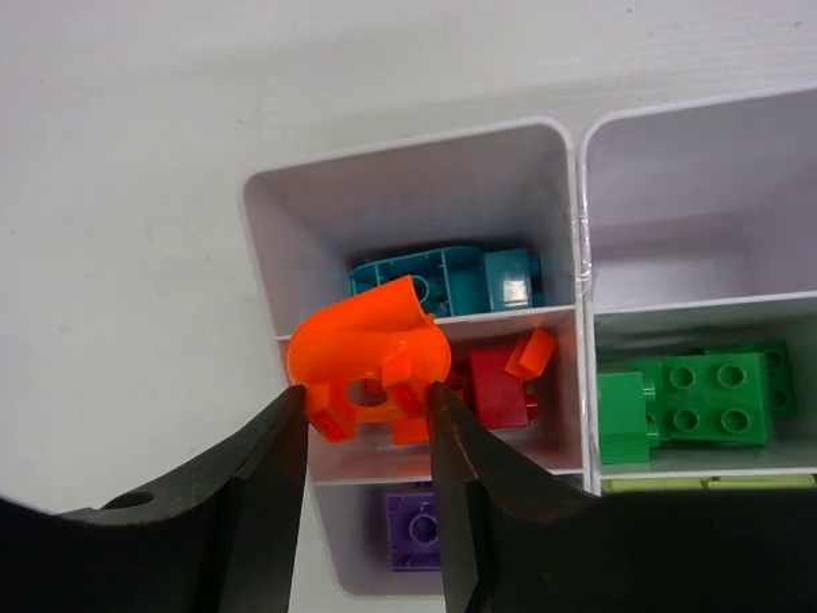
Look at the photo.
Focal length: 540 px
If the purple brick seen at (415, 543) is towed to the right on screen, is it being pulled toward the green brick seen at (717, 394)? -> yes
To push the purple brick seen at (415, 543) toward the green brick seen at (717, 394), should I put my hand on the left or right side of the purple brick seen at (415, 543), as seen from the camera? -> left
